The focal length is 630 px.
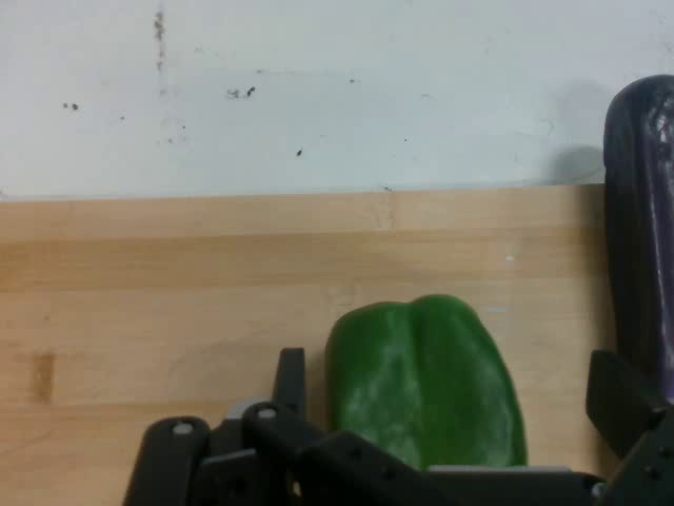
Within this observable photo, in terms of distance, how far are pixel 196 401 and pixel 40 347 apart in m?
0.068

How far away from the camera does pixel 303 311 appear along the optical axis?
0.882 feet

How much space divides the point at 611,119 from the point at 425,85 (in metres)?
0.094

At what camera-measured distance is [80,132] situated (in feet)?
1.036

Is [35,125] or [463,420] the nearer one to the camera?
[463,420]

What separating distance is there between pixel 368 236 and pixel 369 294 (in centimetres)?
2.7

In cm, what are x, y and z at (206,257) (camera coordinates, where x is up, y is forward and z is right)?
(-0.2, 27.7, -5.7)

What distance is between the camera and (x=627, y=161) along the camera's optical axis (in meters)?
0.261

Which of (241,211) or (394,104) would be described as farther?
(394,104)

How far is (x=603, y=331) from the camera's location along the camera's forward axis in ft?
0.875

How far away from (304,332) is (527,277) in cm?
9.8

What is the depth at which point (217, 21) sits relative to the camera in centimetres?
34.3

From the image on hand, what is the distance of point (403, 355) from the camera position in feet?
0.683

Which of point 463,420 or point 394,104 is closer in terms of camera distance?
point 463,420

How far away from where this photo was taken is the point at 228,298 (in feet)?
0.887

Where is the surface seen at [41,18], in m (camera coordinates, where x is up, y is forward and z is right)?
(0.125, 0.344, -0.158)

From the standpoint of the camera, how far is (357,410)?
0.200 metres
